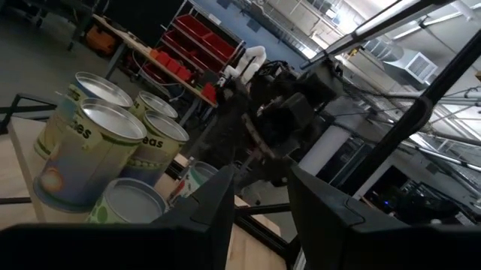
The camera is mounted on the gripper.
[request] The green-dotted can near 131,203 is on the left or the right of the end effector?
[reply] Left
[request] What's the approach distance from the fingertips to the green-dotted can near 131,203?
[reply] Roughly 0.095 m
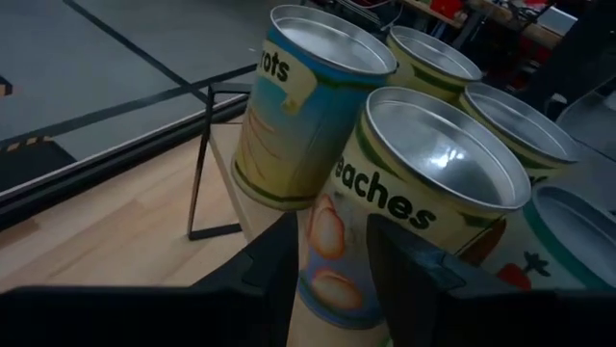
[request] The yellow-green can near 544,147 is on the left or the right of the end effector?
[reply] Right
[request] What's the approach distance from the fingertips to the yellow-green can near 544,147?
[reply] Roughly 0.055 m
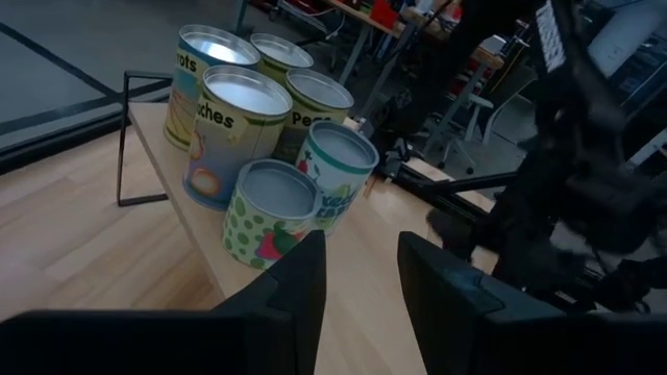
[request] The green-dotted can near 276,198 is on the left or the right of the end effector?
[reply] Left
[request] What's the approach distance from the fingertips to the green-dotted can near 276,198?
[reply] Roughly 0.130 m
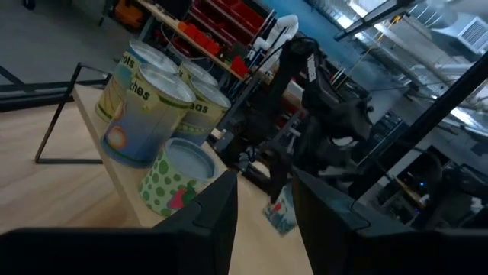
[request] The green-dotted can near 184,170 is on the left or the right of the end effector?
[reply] Left
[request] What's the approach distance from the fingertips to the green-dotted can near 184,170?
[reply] Roughly 0.116 m
